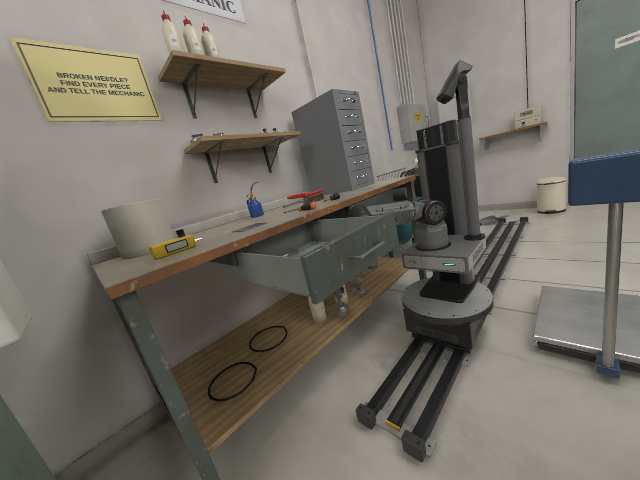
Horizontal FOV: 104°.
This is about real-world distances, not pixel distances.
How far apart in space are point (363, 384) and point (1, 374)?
1432mm

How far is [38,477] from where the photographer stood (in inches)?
34.61

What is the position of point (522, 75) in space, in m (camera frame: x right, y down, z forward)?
(2.332, -1.894, 2.864)

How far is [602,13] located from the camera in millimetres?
2368

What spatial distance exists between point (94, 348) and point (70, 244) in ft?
1.536

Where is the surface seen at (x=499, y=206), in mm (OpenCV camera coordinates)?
(2470, -461, 3423)

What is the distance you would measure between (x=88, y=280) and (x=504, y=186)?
166.26 inches

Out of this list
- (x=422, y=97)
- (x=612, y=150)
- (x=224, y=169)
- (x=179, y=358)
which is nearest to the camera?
(x=179, y=358)

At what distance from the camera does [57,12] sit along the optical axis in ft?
3.335

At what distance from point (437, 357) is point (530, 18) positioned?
371.5cm

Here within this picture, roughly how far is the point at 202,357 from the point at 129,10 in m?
1.734

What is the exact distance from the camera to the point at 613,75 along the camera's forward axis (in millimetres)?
2442

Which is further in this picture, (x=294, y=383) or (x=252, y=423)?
(x=294, y=383)

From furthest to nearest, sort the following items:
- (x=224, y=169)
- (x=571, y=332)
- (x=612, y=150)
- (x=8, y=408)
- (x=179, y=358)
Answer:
1. (x=612, y=150)
2. (x=224, y=169)
3. (x=179, y=358)
4. (x=571, y=332)
5. (x=8, y=408)

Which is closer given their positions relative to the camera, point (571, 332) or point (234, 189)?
point (571, 332)

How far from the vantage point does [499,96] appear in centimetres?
305.8

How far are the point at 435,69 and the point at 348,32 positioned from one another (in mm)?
1756

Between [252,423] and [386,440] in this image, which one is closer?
[386,440]

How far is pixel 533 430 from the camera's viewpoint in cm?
85.5

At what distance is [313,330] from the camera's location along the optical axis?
1.305m

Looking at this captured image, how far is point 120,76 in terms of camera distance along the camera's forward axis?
3.786 ft

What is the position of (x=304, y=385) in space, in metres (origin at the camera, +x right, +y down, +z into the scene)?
(-0.080, 0.747, 1.277)

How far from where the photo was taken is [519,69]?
9.399 ft
